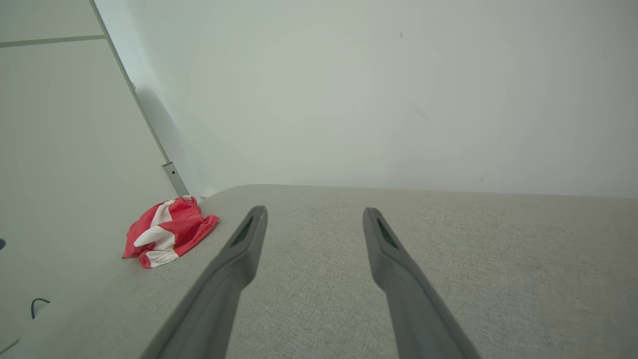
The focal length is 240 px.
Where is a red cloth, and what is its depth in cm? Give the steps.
Position in the image: (171, 227)
Edge pixels: (136, 257), (197, 205)
Size in pixels = sqrt((197 - 136)**2 + (257 - 205)**2) = 80 px
Actual size ~ 12.7 cm
Depth = focal length * actual size / size in pixels = 240 * 12.7 / 80 = 38.1 cm
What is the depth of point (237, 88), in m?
0.789
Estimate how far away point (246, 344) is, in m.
0.200
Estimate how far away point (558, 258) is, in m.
0.199
